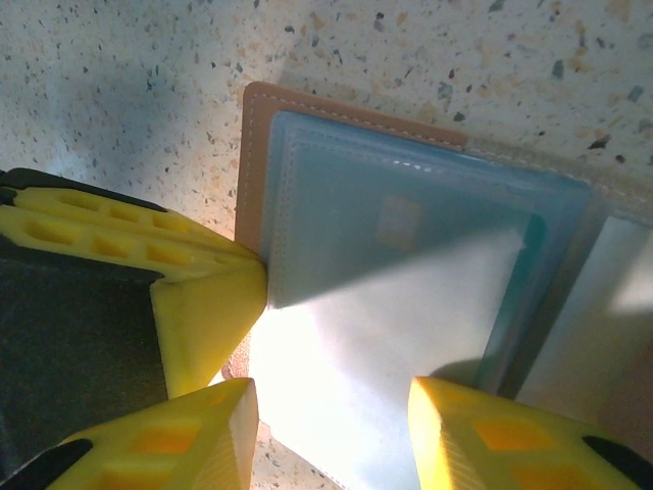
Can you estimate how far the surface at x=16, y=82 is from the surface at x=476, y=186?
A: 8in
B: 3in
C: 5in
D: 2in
A

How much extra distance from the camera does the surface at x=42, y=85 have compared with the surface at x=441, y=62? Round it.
3in

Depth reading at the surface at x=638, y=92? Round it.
3in

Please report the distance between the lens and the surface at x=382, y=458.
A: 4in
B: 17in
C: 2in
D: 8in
A

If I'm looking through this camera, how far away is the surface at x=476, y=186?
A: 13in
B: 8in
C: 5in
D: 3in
D

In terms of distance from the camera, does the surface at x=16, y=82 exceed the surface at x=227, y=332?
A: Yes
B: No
A

